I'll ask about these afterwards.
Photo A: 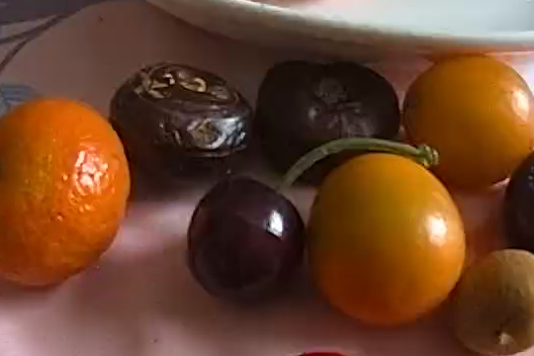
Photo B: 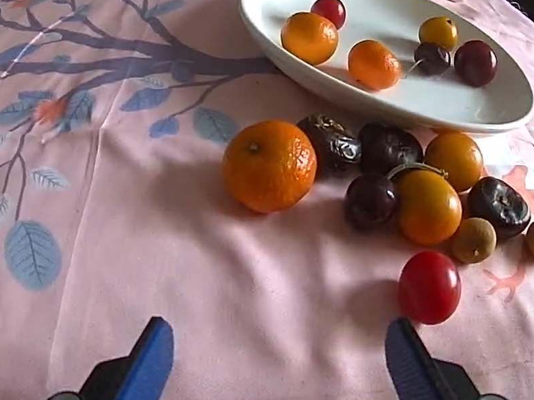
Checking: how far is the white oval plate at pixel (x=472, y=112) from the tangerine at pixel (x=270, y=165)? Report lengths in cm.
20.0
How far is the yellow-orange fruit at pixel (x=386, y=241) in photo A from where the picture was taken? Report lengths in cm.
12.4
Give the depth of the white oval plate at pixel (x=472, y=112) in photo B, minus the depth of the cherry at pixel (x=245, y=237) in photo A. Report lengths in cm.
16.6
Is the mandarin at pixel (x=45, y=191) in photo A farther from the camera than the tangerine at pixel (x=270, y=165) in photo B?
no
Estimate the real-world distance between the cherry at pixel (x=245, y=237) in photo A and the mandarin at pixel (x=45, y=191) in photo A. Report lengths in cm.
4.5
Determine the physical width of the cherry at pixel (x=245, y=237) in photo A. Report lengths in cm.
2.5
